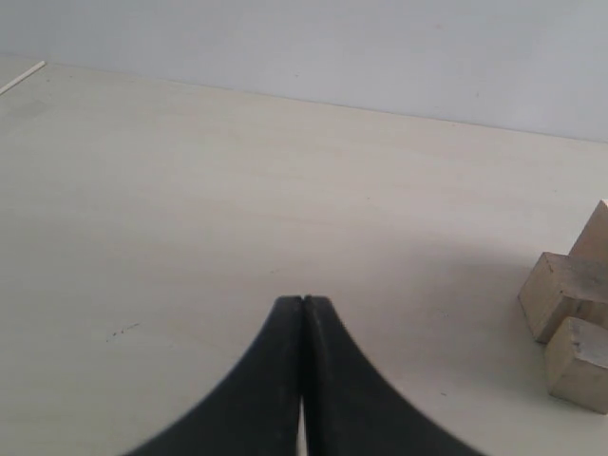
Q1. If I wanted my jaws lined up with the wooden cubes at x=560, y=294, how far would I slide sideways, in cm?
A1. 18.0 cm right

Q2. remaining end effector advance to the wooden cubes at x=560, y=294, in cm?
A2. 18.9 cm

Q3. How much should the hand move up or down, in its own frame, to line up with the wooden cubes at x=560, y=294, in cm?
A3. 10.2 cm down

